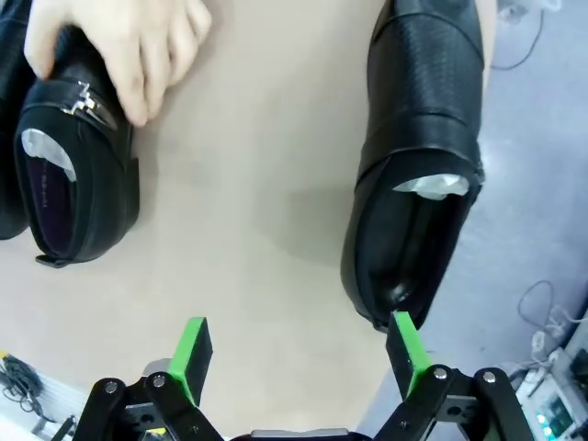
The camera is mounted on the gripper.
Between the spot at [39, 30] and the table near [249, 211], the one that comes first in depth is the spot at [39, 30].
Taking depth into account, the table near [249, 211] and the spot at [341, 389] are 237 mm apart.
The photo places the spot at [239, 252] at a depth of 294 mm.
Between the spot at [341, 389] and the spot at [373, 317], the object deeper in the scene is the spot at [341, 389].
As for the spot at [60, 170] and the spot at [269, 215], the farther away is the spot at [269, 215].
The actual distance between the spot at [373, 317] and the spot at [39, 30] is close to 286 mm.
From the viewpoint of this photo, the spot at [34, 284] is 338 mm away.
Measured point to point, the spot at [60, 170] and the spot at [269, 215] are 173 mm apart.
